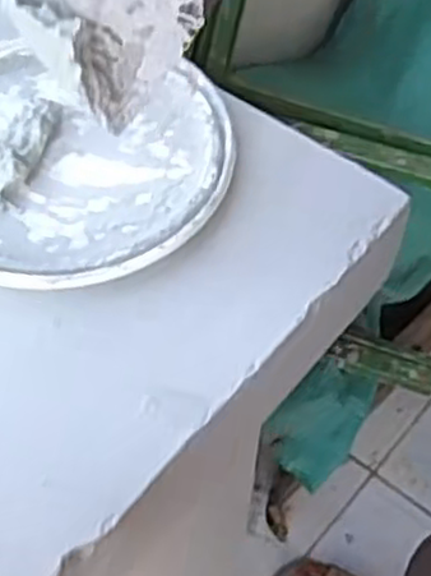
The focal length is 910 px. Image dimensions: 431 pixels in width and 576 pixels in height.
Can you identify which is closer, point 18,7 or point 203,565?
point 18,7

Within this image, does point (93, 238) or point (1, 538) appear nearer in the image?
point (1, 538)

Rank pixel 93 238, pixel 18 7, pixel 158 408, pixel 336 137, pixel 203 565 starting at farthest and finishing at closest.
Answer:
pixel 203 565 > pixel 336 137 > pixel 93 238 > pixel 158 408 > pixel 18 7

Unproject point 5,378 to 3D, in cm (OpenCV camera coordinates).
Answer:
(-9.3, 4.0, 39.9)

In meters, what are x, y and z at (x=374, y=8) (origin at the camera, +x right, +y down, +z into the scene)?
(0.232, -0.408, 1.323)

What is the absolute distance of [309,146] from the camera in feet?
1.59

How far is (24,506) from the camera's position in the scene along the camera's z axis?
365 mm

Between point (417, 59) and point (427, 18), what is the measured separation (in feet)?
0.20

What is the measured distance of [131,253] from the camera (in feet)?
1.40

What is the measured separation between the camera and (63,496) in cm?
36.8

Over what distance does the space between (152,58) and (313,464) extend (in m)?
0.93

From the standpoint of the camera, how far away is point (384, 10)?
132.2 centimetres

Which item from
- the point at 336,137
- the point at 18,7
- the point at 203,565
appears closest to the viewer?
the point at 18,7

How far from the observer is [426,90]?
4.372 feet

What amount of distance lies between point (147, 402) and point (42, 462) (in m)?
0.05

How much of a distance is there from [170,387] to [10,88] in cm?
20.8

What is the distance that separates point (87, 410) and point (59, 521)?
0.164 feet

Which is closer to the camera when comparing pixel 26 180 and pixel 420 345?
pixel 26 180

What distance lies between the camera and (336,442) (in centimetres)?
124.3

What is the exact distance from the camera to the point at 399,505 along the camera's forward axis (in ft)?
4.33

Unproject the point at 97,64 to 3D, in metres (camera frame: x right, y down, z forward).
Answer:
(-0.048, -0.091, 0.366)

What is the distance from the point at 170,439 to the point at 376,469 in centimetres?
100.7

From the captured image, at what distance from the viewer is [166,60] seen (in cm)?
37.4
